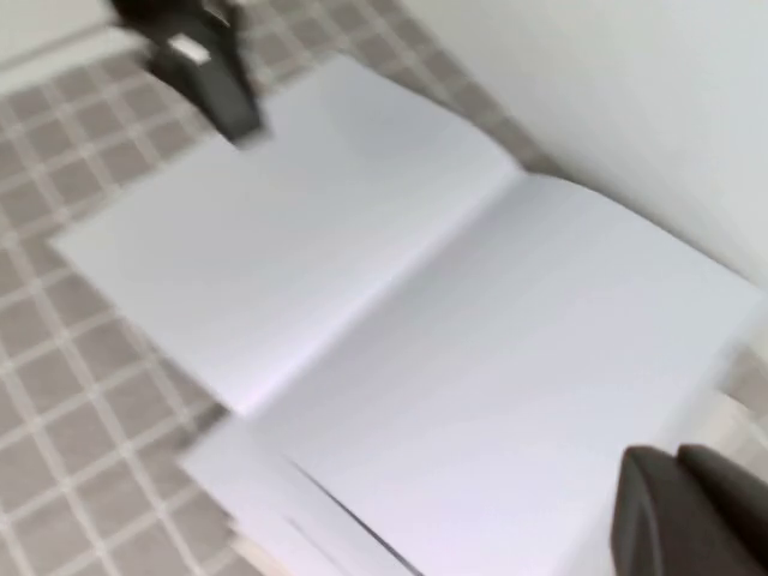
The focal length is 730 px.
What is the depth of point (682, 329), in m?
0.456
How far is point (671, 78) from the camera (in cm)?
46.0
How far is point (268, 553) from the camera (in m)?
0.433
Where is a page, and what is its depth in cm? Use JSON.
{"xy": [244, 257], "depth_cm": 50.9}
